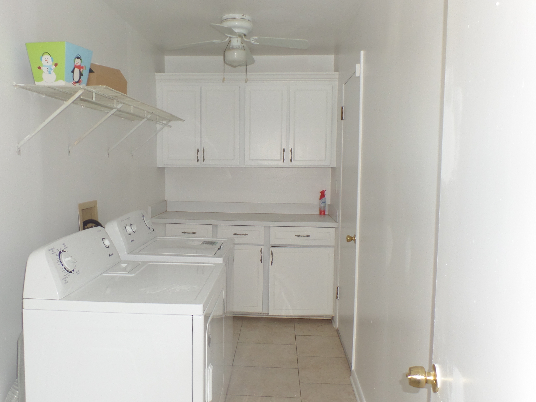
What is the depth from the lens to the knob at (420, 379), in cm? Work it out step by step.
Opposite edges: (407, 377), (437, 377)
True size parallel to the image plane ≈ 7.1 cm
Size in the image = 437 − 407 = 30 px
Focal length ≈ 490 px
Depth = focal length × true size / size in the image = 490 × 7.1 / 30 = 116.0 cm
